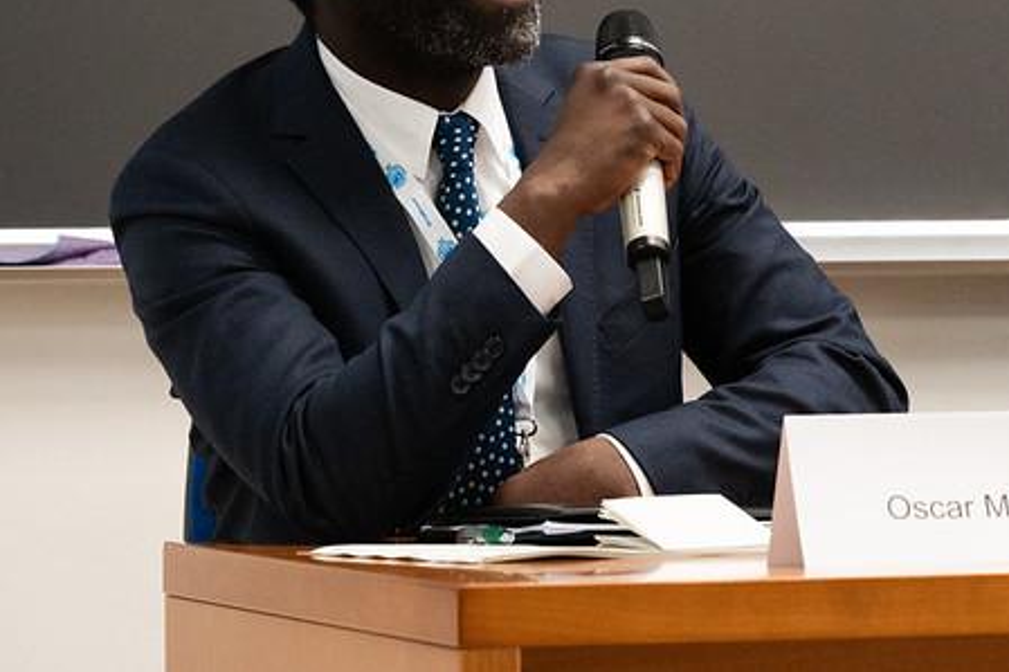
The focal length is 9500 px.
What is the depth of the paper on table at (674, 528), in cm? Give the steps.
Edges: (611, 522), (767, 522)
Actual span: about 10.6 cm
Span in the image = 767 - 611 = 156 px
Depth = focal length * actual span / span in the image = 9500 * 10.6 / 156 = 645.5 cm
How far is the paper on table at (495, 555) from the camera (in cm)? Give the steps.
Edges: (307, 552), (644, 552)
Actual span: about 22.4 cm
Span in the image = 644 - 307 = 337 px
Depth = focal length * actual span / span in the image = 9500 * 22.4 / 337 = 631.5 cm
